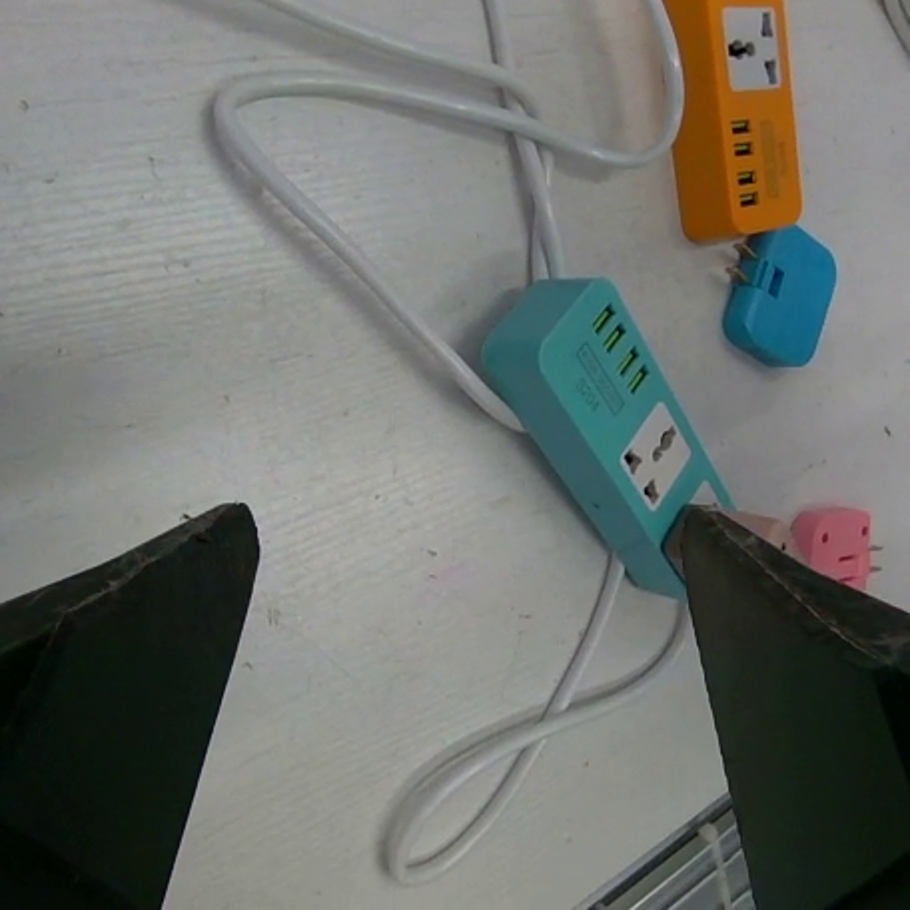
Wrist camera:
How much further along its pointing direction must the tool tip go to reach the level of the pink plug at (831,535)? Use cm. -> Roughly 15.0 cm
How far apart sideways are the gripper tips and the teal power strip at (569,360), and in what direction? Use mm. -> Right 32 mm
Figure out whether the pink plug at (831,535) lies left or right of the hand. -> Right
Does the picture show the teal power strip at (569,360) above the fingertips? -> Yes
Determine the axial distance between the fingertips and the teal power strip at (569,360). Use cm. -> Roughly 11.9 cm
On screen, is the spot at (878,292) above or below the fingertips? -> Above
